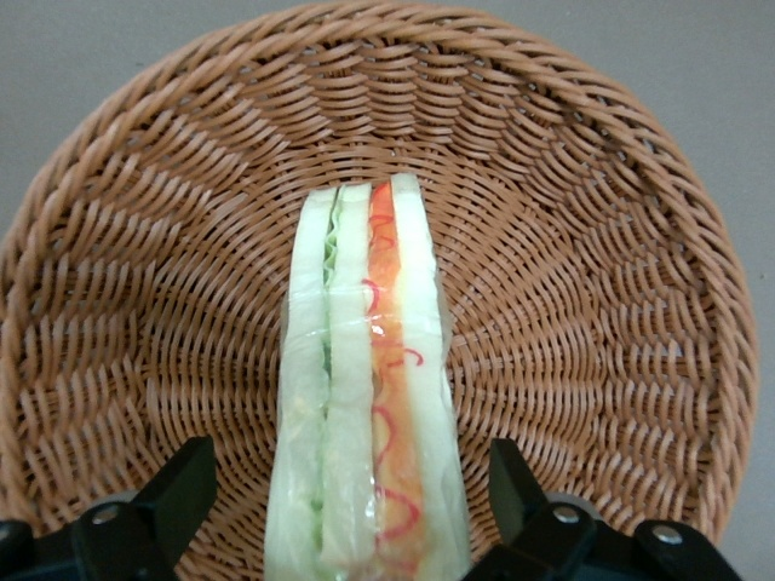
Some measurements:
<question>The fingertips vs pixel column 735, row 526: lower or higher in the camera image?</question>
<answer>Higher.</answer>
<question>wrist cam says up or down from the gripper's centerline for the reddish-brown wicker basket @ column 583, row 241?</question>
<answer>Up.</answer>
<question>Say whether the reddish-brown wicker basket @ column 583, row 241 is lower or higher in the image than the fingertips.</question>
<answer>Higher.</answer>
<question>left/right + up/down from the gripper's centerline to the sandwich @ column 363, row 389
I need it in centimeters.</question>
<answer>0.5 cm to the right, 3.3 cm up.</answer>
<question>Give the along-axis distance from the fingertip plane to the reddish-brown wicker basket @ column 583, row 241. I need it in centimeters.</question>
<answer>6.5 cm.</answer>
